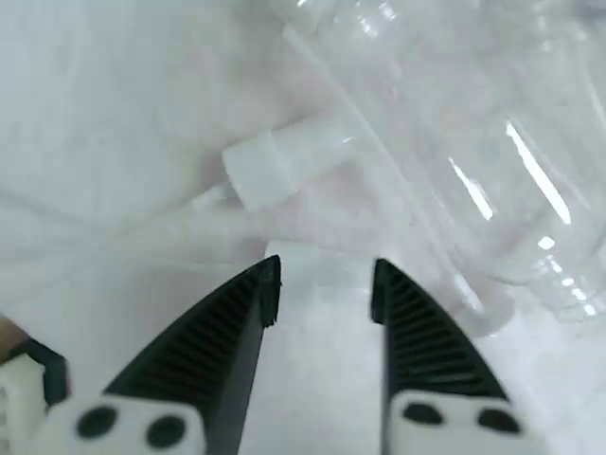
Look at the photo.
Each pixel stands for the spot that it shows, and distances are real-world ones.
[request] Please determine how far apart the point at (93, 138) and the point at (312, 385) are. A rough figure will do.
[reply] Straight line: 13 cm.
[request] If I'm looking through this camera, how far away is the point at (560, 54)? A rough figure will do.
[reply] The depth is 15 cm.
[request] Which one's nearer, the point at (219, 381) or the point at (93, 138)?
[reply] The closer one is the point at (219, 381).
[request] Find the depth of the point at (29, 289). A rough figure will do.
[reply] It's 18 cm away.
[request] Please compute the straight-line distance between the point at (29, 289) and the point at (560, 54). A rough figure will do.
[reply] My estimate is 22 cm.
[request] How far back from the lens is the point at (312, 385)? A rough figure will do.
[reply] Roughly 17 cm.
